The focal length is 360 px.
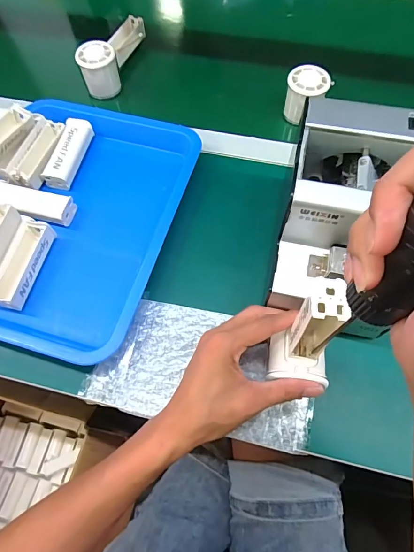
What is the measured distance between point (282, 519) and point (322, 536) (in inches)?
1.98

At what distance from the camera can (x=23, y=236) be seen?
422 millimetres

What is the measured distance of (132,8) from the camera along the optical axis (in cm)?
101.1

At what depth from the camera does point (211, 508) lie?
0.47 m

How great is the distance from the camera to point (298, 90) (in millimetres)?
503

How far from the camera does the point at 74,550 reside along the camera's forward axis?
11.91 inches

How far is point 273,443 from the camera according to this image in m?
0.35

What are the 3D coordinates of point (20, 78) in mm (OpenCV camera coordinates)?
(-471, -501, 914)

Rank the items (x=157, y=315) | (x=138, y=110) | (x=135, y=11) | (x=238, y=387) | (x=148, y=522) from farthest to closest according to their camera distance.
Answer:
(x=135, y=11), (x=138, y=110), (x=148, y=522), (x=157, y=315), (x=238, y=387)

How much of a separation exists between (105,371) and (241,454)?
0.22m

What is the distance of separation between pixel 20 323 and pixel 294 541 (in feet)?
1.29

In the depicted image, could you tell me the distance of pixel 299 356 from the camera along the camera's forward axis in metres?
0.32

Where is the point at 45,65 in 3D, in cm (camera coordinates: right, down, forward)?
(-43.4, -56.8, 97.2)

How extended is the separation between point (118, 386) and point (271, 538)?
0.841ft

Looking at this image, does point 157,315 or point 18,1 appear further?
point 18,1

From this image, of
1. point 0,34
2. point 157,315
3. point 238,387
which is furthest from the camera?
point 0,34

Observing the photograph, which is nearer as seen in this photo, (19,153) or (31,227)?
(31,227)

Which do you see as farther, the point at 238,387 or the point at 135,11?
the point at 135,11

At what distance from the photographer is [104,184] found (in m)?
0.51

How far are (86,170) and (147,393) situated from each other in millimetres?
320

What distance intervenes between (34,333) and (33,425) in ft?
2.26

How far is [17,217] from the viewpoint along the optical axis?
418 mm

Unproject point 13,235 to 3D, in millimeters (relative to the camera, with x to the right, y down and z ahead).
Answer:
(-223, -46, 417)
